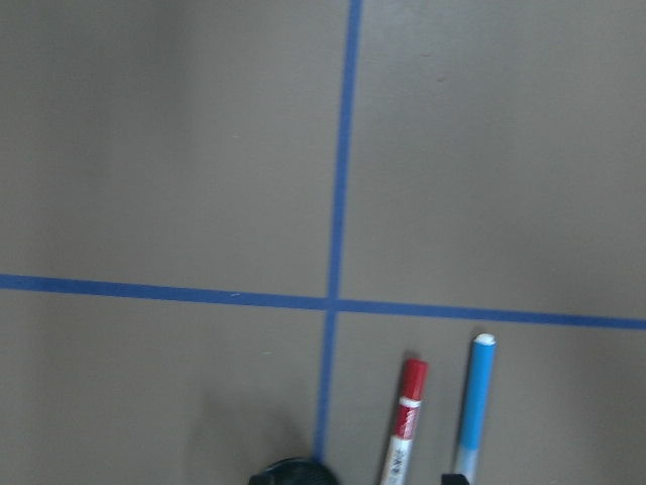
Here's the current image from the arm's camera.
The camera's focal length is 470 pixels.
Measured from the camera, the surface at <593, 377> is 42.6 centimetres away.
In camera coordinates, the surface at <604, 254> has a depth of 41.8 centimetres.
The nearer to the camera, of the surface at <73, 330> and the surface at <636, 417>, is the surface at <73, 330>.
